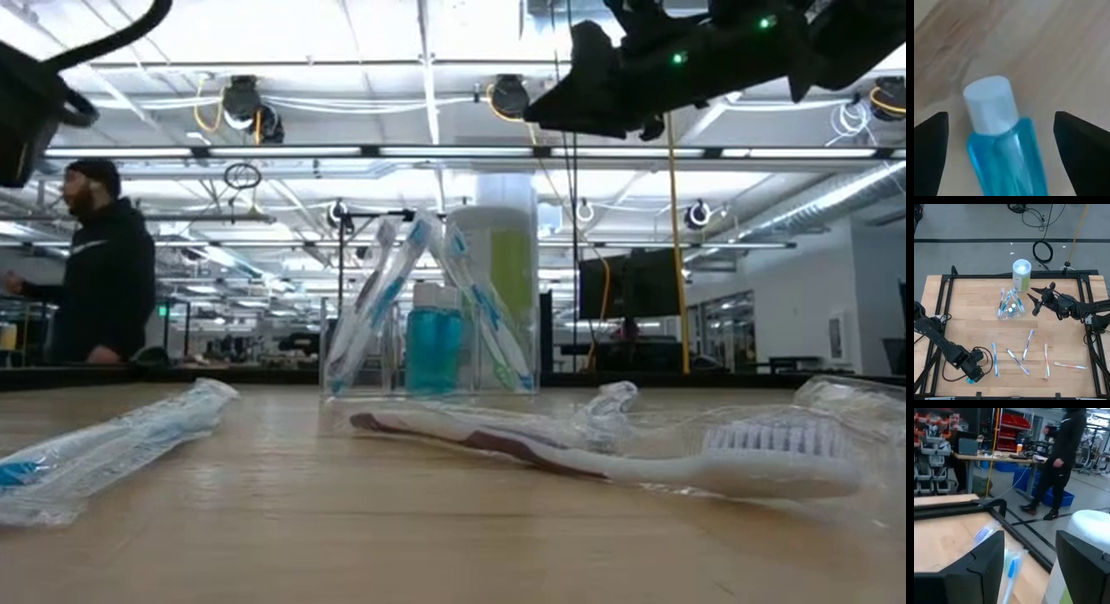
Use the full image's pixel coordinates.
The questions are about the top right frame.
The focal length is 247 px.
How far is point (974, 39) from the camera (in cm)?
12.2
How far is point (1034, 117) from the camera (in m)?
0.14
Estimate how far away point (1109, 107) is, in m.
0.16
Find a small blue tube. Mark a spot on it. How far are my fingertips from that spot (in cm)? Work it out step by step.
Where the fingertips would meet: pixel (1000, 119), depth ≈ 11.0 cm
Small blue tube: pixel (1000, 143), depth ≈ 12.6 cm
Forward = object depth - fingertip depth = 12.6 - 11.0 = 1.6 cm
Right of the fingertips ≈ 0.2 cm
Down from the fingertips ≈ 1.5 cm
Distance = √(forward² + right² + down²) = √(1.6² + 0.2² + 1.5²) = 2.2 cm
